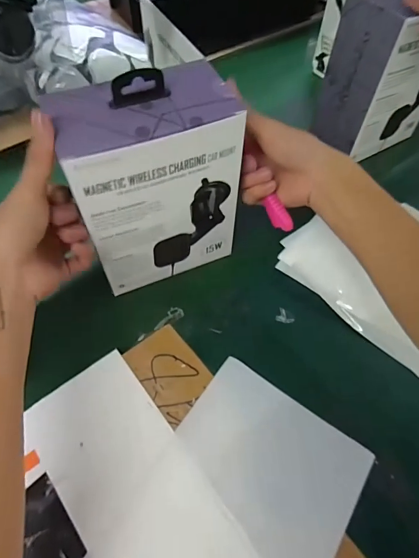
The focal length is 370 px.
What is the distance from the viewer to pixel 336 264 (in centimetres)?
44.7

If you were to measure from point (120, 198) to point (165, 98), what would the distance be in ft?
0.291

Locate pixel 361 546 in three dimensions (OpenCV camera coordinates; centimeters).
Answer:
(12.5, 22.0, 30.7)

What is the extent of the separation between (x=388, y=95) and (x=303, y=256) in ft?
0.774

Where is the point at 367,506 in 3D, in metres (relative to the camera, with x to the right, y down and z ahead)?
(0.137, 0.197, 0.324)

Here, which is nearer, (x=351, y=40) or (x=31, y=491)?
(x=31, y=491)

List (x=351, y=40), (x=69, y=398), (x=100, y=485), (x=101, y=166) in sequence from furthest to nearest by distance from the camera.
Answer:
(x=351, y=40) > (x=69, y=398) > (x=100, y=485) > (x=101, y=166)

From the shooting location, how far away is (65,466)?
1.069 ft

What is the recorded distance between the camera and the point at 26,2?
0.465 metres

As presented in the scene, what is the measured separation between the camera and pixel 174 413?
1.162ft

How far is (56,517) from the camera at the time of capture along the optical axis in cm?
30.5

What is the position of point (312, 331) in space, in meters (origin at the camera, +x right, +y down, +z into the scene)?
(0.111, 0.057, 0.403)

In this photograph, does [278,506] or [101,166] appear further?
[278,506]

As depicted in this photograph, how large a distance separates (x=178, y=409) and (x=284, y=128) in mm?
282

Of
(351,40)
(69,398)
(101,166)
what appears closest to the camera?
(101,166)

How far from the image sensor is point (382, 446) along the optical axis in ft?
1.137

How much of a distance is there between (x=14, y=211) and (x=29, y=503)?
0.236 m

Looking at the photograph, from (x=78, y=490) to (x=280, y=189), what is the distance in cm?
33.5

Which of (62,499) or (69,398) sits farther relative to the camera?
(69,398)

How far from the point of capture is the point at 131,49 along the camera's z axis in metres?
0.596

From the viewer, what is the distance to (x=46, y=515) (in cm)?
30.5

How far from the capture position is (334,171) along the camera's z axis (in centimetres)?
34.6
